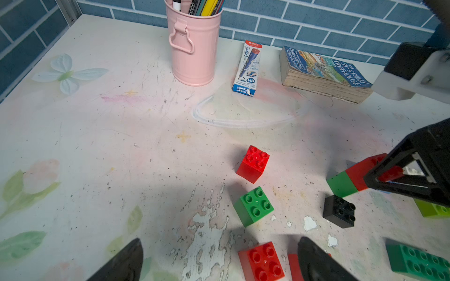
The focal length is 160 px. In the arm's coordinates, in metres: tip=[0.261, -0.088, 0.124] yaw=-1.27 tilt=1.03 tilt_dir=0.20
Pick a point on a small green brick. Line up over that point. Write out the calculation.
Small green brick: at (252, 206)
Spot straight below the gripper: (202, 247)
Offset right in the picture ≈ 0.053 m
Offset up in the picture ≈ 0.039 m
Picture right, in the arm's axes = (cos(yaw), sin(yaw)) = (cos(-1.27), sin(-1.27)) = (0.296, -0.955)
Picture up, in the arm's axes = (-sin(yaw), cos(yaw)) = (0.955, 0.296)
Move = offset right × picture right + offset up × picture up = 0.053 × (0.296, -0.955) + 0.039 × (0.955, 0.296) = (0.053, -0.039) m
Goal = tip + move = (0.261, -0.088) + (0.053, -0.039) = (0.314, -0.127) m
Distance to move = √(0.053² + (-0.039)²) = 0.066 m
Lined up before the move (within 0.02 m)? 0.066 ≥ 0.02, so no
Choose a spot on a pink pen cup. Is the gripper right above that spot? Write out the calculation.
Pink pen cup: at (193, 31)
Spot straight below the gripper: (202, 247)
Offset right in the picture ≈ -0.041 m
Offset up in the picture ≈ 0.280 m
Picture right, in the arm's axes = (cos(yaw), sin(yaw)) = (cos(-1.27), sin(-1.27)) = (0.296, -0.955)
Picture up, in the arm's axes = (-sin(yaw), cos(yaw)) = (0.955, 0.296)
Move = offset right × picture right + offset up × picture up = -0.041 × (0.296, -0.955) + 0.280 × (0.955, 0.296) = (0.255, 0.122) m
Goal = tip + move = (0.261, -0.088) + (0.255, 0.122) = (0.516, 0.034) m
Distance to move = √(0.255² + 0.122²) = 0.283 m
Lined up (within 0.02 m)? 0.283 ≥ 0.02, so no
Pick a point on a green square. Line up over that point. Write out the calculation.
Green square: at (343, 187)
Spot straight below the gripper: (202, 247)
Offset right in the picture ≈ 0.207 m
Offset up in the picture ≈ 0.074 m
Picture right, in the arm's axes = (cos(yaw), sin(yaw)) = (cos(-1.27), sin(-1.27)) = (0.296, -0.955)
Picture up, in the arm's axes = (-sin(yaw), cos(yaw)) = (0.955, 0.296)
Move = offset right × picture right + offset up × picture up = 0.207 × (0.296, -0.955) + 0.074 × (0.955, 0.296) = (0.132, -0.176) m
Goal = tip + move = (0.261, -0.088) + (0.132, -0.176) = (0.393, -0.264) m
Distance to move = √(0.132² + (-0.176)²) = 0.220 m
Lined up before the move (within 0.02 m)? 0.220 ≥ 0.02, so no
